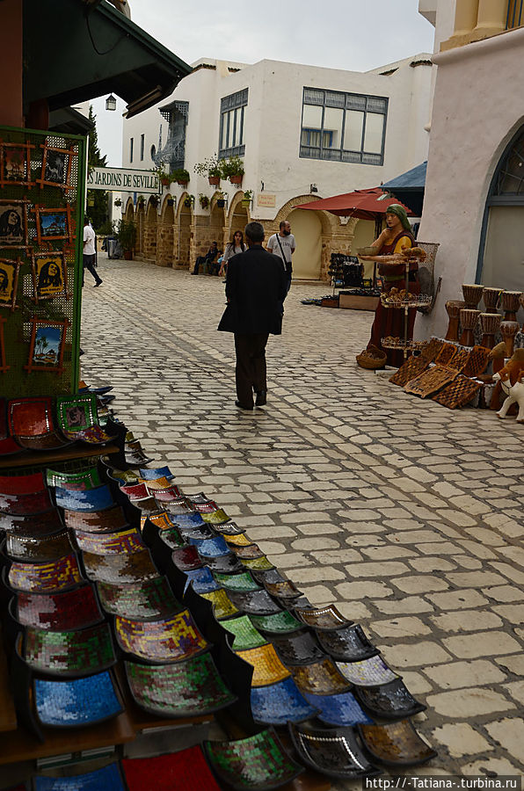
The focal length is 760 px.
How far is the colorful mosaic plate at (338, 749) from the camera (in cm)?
245.7
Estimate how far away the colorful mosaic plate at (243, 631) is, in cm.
288.5
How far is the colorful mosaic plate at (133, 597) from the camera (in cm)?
273.0
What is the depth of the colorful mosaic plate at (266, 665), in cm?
272.5
